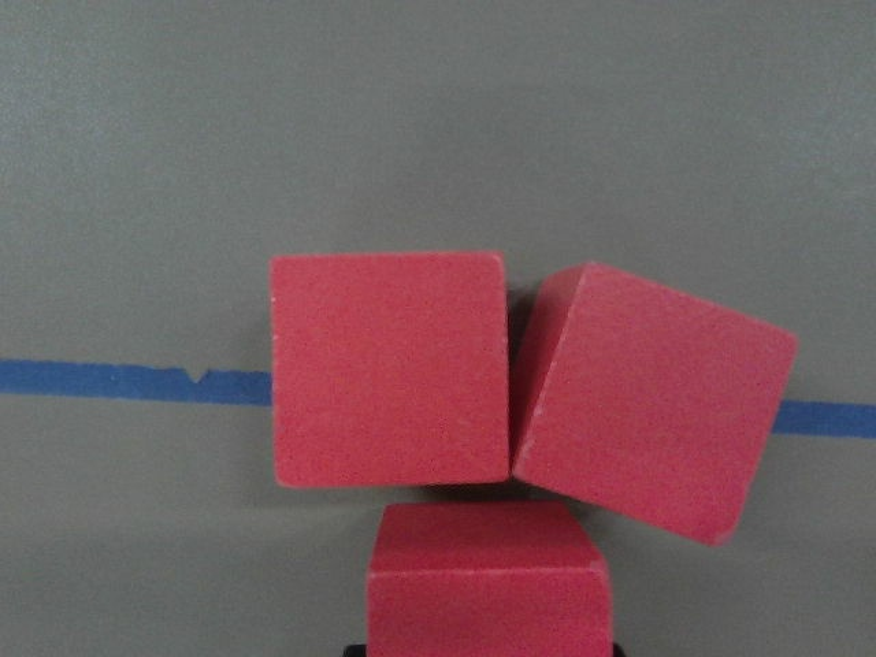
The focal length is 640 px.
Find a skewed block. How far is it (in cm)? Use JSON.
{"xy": [656, 400], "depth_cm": 14.0}
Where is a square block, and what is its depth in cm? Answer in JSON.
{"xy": [390, 371], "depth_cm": 13.7}
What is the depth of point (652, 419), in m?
0.140
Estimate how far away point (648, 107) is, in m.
0.186
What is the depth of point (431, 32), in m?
0.184
